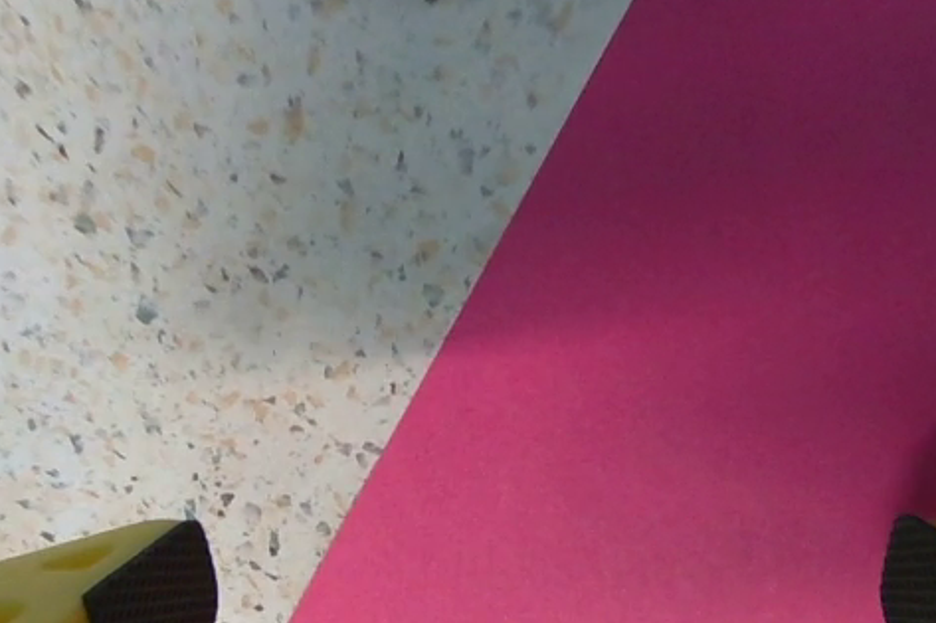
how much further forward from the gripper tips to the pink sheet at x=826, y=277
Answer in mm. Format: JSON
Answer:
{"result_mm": 16}
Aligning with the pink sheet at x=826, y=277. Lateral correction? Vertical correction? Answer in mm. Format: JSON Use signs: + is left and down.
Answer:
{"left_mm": -34, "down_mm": -30}
